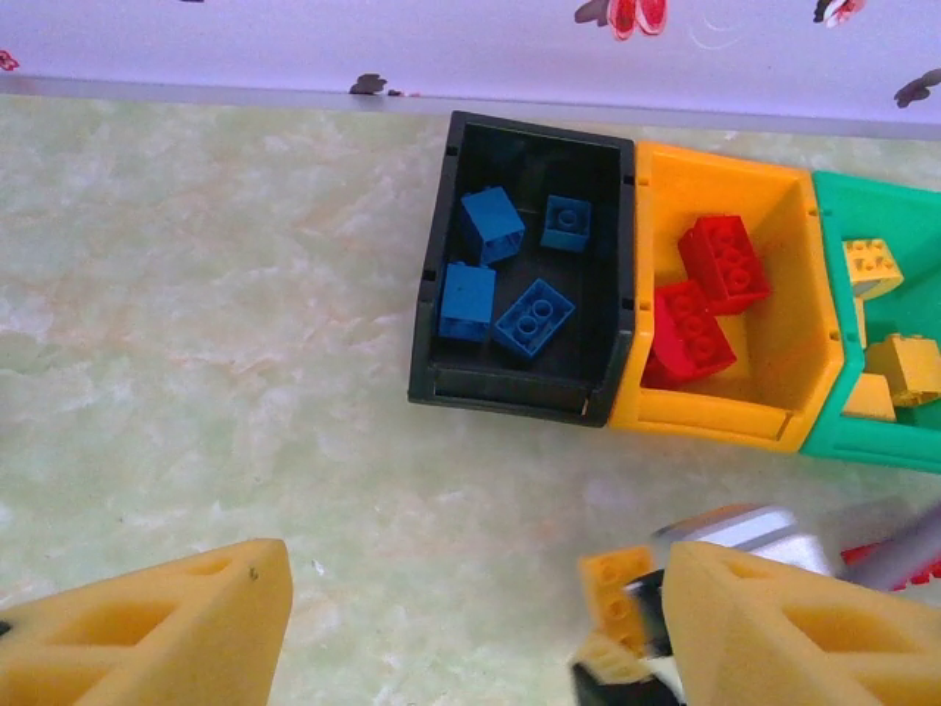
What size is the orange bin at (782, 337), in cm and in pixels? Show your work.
Real span ≈ 18.2 cm
Edge pixels: (721, 440), (749, 162)
Span in pixels = √((749 - 721)² + (440 - 162)²) = 279 px
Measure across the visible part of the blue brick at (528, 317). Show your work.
Real span ≈ 3.2 cm
Edge pixels: (513, 304), (550, 336)
Span in pixels = √((550 - 513)² + (336 - 304)²) = 49 px
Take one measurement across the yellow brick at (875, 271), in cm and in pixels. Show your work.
Real span ≈ 4.2 cm
Edge pixels: (867, 240), (881, 295)
Span in pixels = √((881 - 867)² + (295 - 240)²) = 57 px
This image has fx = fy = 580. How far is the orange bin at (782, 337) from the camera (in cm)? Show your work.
Depth = focal length · real span / span in pixels = 580 · 18.2 / 279 = 37.8 cm
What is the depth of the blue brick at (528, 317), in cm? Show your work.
Depth = focal length · real span / span in pixels = 580 · 3.2 / 49 = 37.9 cm
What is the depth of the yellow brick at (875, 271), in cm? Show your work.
Depth = focal length · real span / span in pixels = 580 · 4.2 / 57 = 42.7 cm
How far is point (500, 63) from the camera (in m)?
0.472
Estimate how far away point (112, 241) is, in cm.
39.4
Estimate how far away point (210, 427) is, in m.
0.352
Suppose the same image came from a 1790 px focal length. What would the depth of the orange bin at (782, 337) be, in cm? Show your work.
Depth = focal length · real span / span in pixels = 1790 · 18.2 / 279 = 116.8 cm
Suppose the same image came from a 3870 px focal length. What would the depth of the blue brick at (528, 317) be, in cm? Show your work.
Depth = focal length · real span / span in pixels = 3870 · 3.2 / 49 = 252.7 cm
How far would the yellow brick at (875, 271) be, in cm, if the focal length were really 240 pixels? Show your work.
Depth = focal length · real span / span in pixels = 240 · 4.2 / 57 = 17.7 cm
